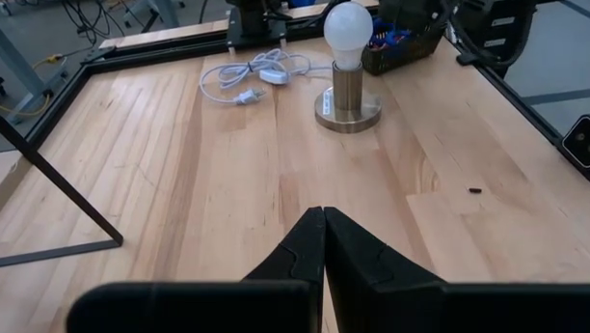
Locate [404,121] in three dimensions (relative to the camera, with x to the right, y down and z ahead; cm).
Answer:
(15.4, -6.4, 43.9)

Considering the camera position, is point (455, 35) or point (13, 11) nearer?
point (455, 35)

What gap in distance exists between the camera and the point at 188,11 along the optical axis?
3.071m

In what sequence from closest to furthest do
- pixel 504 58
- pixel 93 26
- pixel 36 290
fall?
1. pixel 36 290
2. pixel 504 58
3. pixel 93 26

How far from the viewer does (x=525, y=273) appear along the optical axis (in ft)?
0.904

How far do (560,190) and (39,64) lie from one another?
3.595 metres

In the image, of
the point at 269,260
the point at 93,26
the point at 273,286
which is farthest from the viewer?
the point at 93,26

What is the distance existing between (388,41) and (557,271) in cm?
38.6

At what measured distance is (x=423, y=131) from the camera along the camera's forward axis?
42.0 centimetres

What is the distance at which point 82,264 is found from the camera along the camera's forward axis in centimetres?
34.1

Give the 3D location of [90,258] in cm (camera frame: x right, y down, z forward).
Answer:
(-22.9, 10.3, 34.6)

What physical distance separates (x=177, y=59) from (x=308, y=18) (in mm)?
293

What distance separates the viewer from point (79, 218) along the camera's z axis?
1.277ft

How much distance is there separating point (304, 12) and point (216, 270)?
0.635m

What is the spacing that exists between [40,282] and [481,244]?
1.504 feet

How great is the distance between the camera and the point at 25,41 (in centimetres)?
309.9

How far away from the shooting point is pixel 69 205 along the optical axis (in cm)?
40.8

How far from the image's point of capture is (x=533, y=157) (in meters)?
0.366

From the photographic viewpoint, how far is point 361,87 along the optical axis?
1.419ft

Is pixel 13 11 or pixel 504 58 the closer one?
pixel 504 58

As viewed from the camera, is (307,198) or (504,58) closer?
(307,198)

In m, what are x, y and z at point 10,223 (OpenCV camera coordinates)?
(-0.368, 0.074, 0.400)

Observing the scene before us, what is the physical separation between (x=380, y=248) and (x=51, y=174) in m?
0.302
